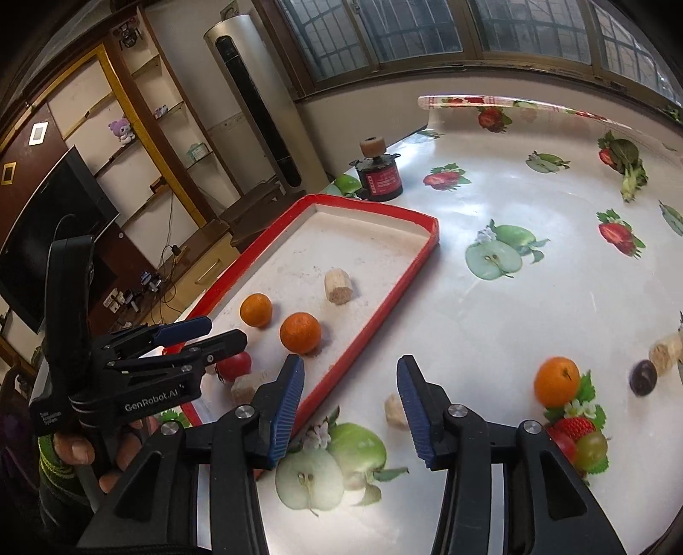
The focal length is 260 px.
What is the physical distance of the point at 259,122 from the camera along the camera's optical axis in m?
1.469

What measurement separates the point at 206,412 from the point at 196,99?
2.163 meters

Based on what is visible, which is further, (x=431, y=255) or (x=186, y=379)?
(x=431, y=255)

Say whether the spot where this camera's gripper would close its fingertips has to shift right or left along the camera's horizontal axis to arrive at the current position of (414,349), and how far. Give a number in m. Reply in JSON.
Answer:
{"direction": "right", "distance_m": 0.052}

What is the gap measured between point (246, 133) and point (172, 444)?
7.503ft

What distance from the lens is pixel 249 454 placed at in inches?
2.43

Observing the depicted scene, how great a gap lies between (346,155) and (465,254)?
191.9 cm

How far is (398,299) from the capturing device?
0.232 m

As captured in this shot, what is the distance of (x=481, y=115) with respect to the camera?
1.324 ft

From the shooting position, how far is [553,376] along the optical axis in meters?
0.123

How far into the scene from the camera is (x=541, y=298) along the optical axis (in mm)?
185

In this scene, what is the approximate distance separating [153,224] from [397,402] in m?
2.140

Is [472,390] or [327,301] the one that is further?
[327,301]

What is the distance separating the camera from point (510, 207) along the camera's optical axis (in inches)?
10.48

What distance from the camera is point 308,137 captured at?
1726 mm

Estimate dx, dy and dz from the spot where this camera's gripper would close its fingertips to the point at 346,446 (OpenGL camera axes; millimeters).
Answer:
(-2, -75, -40)

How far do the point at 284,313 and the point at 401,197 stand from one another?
22.8 centimetres

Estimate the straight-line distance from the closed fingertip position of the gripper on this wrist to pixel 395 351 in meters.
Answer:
0.088

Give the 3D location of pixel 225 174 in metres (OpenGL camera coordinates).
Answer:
(-0.935, 0.907, -1.693)

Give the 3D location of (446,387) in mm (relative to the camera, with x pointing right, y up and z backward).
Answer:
(71, -68, -173)

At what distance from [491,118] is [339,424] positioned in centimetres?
59.1

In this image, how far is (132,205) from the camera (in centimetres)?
136.5

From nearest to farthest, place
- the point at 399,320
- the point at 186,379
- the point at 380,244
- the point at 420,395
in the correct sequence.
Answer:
the point at 420,395, the point at 186,379, the point at 399,320, the point at 380,244

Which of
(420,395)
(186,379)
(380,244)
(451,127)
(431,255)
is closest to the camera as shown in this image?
(420,395)

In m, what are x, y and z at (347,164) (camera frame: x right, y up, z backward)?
(-0.006, 1.043, -1.938)

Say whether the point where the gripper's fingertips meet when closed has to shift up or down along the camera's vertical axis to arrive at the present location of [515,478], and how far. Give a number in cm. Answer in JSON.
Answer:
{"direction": "down", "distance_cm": 1.8}

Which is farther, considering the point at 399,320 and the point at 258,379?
the point at 399,320
